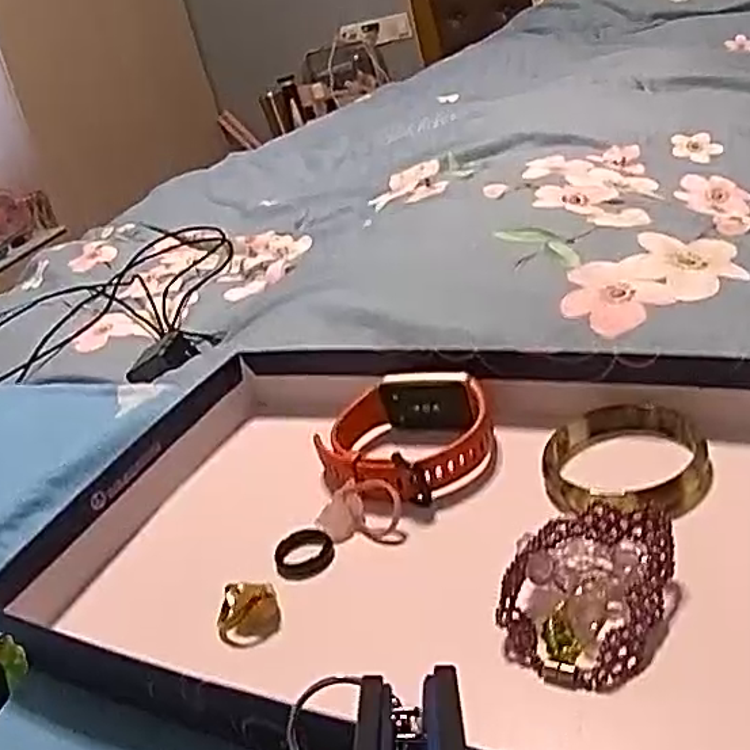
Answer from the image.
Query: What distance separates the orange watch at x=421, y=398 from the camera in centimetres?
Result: 34.9 centimetres
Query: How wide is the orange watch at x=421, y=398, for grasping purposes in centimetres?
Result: 7.3 centimetres
